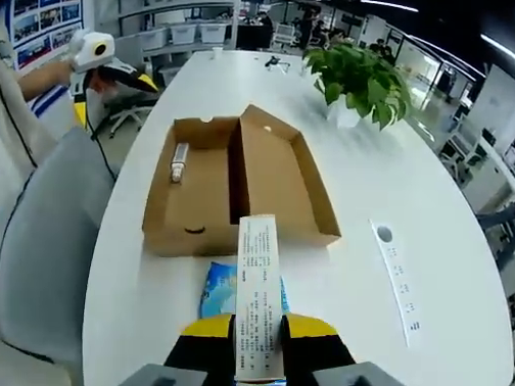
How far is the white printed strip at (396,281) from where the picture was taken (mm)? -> 354 mm
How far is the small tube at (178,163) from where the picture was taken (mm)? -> 422 mm
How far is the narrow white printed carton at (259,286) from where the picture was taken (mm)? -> 130 mm
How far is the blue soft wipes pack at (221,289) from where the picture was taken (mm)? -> 284 mm
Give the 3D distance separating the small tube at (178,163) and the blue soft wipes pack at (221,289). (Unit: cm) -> 28.3 cm
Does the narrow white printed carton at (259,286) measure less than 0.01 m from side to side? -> no
